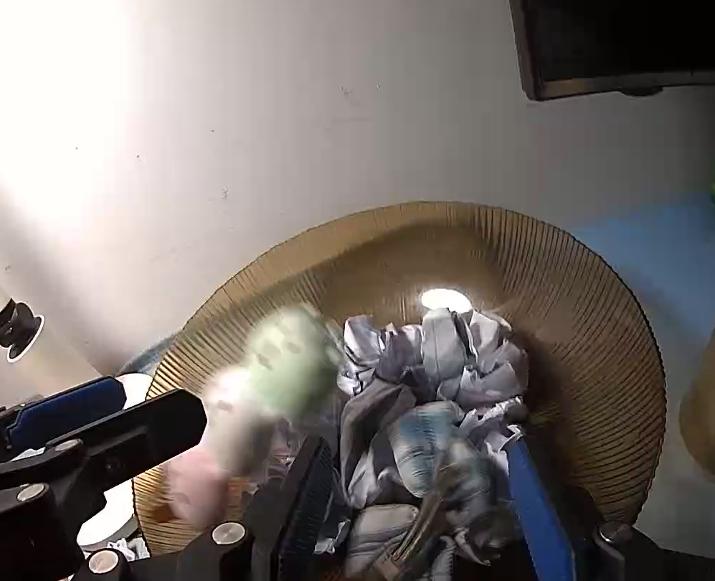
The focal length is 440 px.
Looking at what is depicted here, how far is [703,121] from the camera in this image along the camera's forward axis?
0.895ft

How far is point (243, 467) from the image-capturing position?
179mm

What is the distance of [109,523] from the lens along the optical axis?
24.3 cm

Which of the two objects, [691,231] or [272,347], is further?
[691,231]

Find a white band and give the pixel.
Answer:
(445, 352)

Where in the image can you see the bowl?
(592,328)

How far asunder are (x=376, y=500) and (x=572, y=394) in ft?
0.35

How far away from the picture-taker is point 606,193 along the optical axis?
12.49 inches

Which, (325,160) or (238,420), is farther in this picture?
(325,160)

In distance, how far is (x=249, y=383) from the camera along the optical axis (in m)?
0.19

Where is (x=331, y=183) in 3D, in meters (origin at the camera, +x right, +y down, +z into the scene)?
(-0.019, -0.073, 0.300)

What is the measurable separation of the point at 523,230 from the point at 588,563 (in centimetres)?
21.3

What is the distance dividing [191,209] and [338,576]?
0.25 metres

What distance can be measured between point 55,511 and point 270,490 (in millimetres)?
52

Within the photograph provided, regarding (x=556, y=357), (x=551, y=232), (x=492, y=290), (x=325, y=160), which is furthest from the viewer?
(x=325, y=160)

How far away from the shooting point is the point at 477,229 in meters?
0.27

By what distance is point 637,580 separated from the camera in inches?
1.97

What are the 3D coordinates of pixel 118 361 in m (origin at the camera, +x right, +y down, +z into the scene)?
(-0.230, 0.060, 0.374)

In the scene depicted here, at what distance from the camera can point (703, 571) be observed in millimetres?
50
